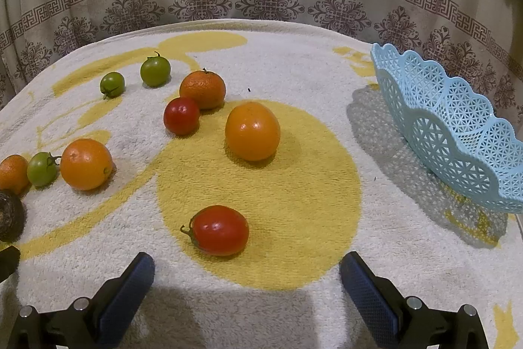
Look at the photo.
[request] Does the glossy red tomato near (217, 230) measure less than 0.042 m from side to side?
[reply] yes
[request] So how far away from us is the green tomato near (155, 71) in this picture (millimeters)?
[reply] 206 mm
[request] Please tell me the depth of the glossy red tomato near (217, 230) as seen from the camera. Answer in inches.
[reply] 3.9 in
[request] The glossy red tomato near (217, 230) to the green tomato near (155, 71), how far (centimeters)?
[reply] 19.6 cm
